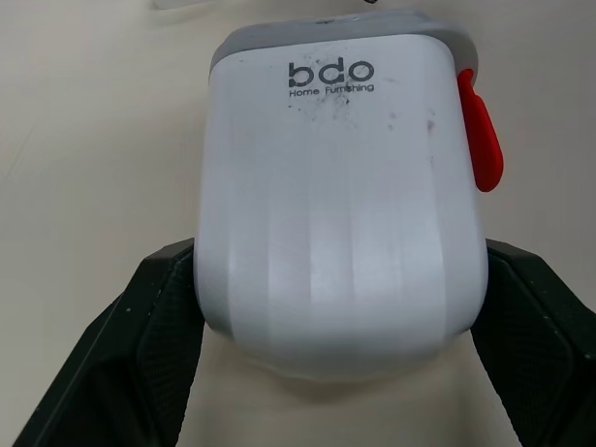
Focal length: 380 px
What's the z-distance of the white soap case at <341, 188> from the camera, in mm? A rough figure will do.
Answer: Looks like 74 millimetres.
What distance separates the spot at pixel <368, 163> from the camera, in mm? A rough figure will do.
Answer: About 76 millimetres from the camera.
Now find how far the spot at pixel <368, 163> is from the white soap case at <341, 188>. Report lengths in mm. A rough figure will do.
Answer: They're about 8 millimetres apart.
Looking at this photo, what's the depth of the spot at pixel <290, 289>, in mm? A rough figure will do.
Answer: It's 69 millimetres away.
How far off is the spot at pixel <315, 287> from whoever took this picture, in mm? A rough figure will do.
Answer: Maybe 68 millimetres.
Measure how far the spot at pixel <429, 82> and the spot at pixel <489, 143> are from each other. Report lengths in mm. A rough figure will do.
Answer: 25 millimetres or so.
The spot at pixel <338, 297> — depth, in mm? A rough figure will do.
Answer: 67 millimetres.
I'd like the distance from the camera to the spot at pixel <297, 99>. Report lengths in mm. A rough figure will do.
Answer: About 83 millimetres from the camera.
